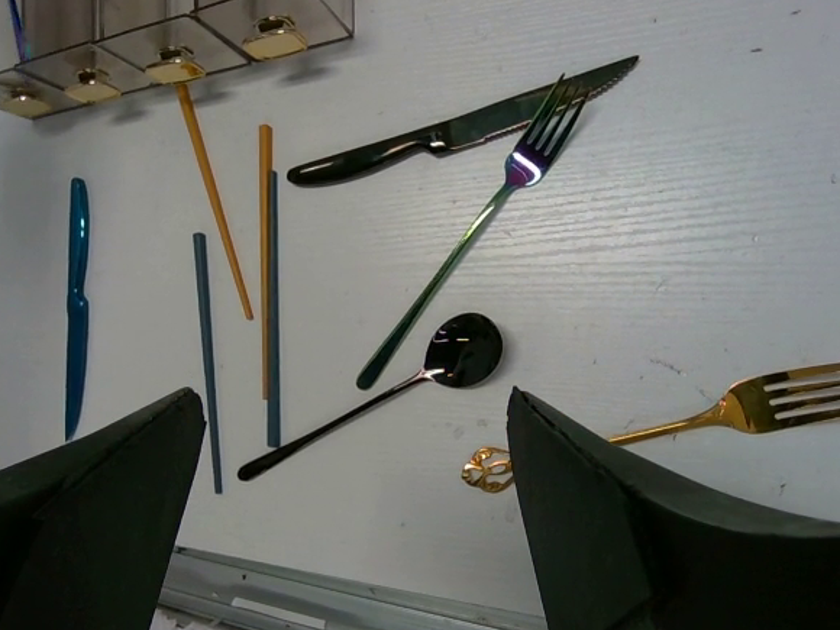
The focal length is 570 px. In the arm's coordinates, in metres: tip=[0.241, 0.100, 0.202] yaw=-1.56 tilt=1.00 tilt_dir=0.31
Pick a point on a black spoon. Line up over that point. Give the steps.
Black spoon: pixel (467, 348)
Going straight down, the gripper lands at: (508, 383)
Gap right in the image ~ -0.018 m
Gap up in the image ~ 0.019 m
Image right, in the arm's axes = (cos(yaw), sin(yaw)) = (cos(-1.56), sin(-1.56)) = (0.011, -1.000)
Image up, in the arm's axes = (-sin(yaw), cos(yaw)) = (1.000, 0.011)
Move = gap right * image right + gap up * image up = -0.018 * (0.011, -1.000) + 0.019 * (1.000, 0.011) = (0.019, 0.018) m
Target = tip + move = (0.241, 0.100) + (0.019, 0.018) = (0.260, 0.118) m
Distance to move = sqrt(0.019**2 + 0.018**2) = 0.026 m
Lined up to begin with (within 0.02 m)? 0.026 >= 0.02, so no
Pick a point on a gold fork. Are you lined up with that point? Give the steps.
Gold fork: pixel (778, 401)
Going straight down, the gripper lands at: (508, 383)
Gap right in the image ~ 0.131 m
Gap up in the image ~ -0.006 m
Image right, in the arm's axes = (cos(yaw), sin(yaw)) = (cos(-1.56), sin(-1.56)) = (0.011, -1.000)
Image up, in the arm's axes = (-sin(yaw), cos(yaw)) = (1.000, 0.011)
Move = gap right * image right + gap up * image up = 0.131 * (0.011, -1.000) + (-0.006) * (1.000, 0.011) = (-0.005, -0.131) m
Target = tip + move = (0.241, 0.100) + (-0.005, -0.131) = (0.236, -0.031) m
Distance to move = sqrt((-0.005)**2 + (-0.131)**2) = 0.131 m
Lined up (within 0.02 m)? 0.131 >= 0.02, so no
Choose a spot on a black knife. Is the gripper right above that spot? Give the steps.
Black knife: pixel (504, 116)
Going straight down, the gripper lands at: (508, 383)
Gap right in the image ~ 0.001 m
Gap up in the image ~ 0.153 m
Image right, in the arm's axes = (cos(yaw), sin(yaw)) = (cos(-1.56), sin(-1.56)) = (0.011, -1.000)
Image up, in the arm's axes = (-sin(yaw), cos(yaw)) = (1.000, 0.011)
Move = gap right * image right + gap up * image up = 0.001 * (0.011, -1.000) + 0.153 * (1.000, 0.011) = (0.153, 0.001) m
Target = tip + move = (0.241, 0.100) + (0.153, 0.001) = (0.394, 0.101) m
Distance to move = sqrt(0.153**2 + 0.001**2) = 0.153 m
Lined up (within 0.02 m)? 0.153 >= 0.02, so no
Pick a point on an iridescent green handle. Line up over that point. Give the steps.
Iridescent green handle: pixel (380, 359)
Going straight down, the gripper lands at: (508, 383)
Gap right in the image ~ -0.079 m
Gap up in the image ~ 0.013 m
Image right, in the arm's axes = (cos(yaw), sin(yaw)) = (cos(-1.56), sin(-1.56)) = (0.011, -1.000)
Image up, in the arm's axes = (-sin(yaw), cos(yaw)) = (1.000, 0.011)
Move = gap right * image right + gap up * image up = -0.079 * (0.011, -1.000) + 0.013 * (1.000, 0.011) = (0.012, 0.079) m
Target = tip + move = (0.241, 0.100) + (0.012, 0.079) = (0.253, 0.179) m
Distance to move = sqrt(0.012**2 + 0.079**2) = 0.080 m
Lined up to begin with (within 0.02 m)? 0.080 >= 0.02, so no
